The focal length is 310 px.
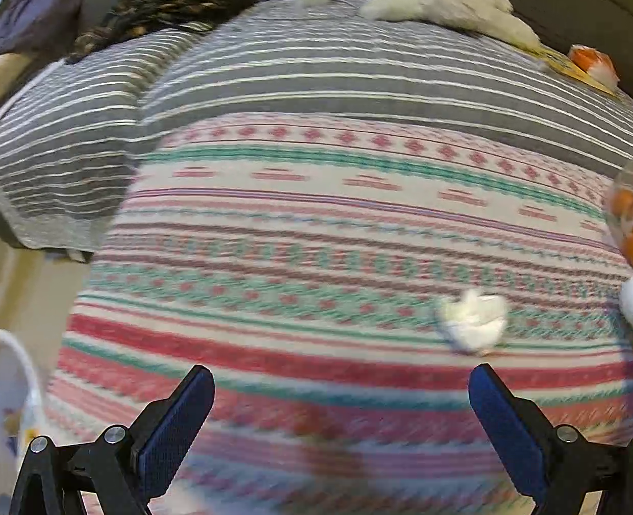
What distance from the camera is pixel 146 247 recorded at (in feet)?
0.66

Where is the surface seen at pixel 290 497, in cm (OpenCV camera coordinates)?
(-1.5, 11.2, 11.7)

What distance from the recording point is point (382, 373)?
0.15 metres

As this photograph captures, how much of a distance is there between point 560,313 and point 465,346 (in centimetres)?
8.9

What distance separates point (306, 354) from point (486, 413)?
97 mm

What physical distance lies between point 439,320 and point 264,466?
124 mm

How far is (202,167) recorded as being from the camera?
0.24m

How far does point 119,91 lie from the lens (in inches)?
11.83

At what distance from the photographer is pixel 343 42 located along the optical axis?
0.935 feet

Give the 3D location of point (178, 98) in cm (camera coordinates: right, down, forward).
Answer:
(-15.3, -17.5, 29.0)

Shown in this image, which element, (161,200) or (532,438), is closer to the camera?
(532,438)

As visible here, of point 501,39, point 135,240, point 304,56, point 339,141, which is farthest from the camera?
point 501,39

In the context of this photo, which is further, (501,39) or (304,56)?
(501,39)

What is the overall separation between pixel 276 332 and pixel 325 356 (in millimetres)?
30

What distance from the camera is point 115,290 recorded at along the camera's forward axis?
183mm

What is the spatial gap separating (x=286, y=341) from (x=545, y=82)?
15.34 inches

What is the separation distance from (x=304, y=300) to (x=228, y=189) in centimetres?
10.9

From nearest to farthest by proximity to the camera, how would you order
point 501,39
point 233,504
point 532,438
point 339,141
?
point 532,438 → point 233,504 → point 339,141 → point 501,39

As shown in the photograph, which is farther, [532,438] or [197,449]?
[197,449]

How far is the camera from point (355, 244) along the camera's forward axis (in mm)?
198

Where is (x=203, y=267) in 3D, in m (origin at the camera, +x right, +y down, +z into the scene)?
(-0.072, 0.006, 0.190)

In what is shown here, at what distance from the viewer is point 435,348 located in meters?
0.16

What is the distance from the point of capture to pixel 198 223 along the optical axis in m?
0.21
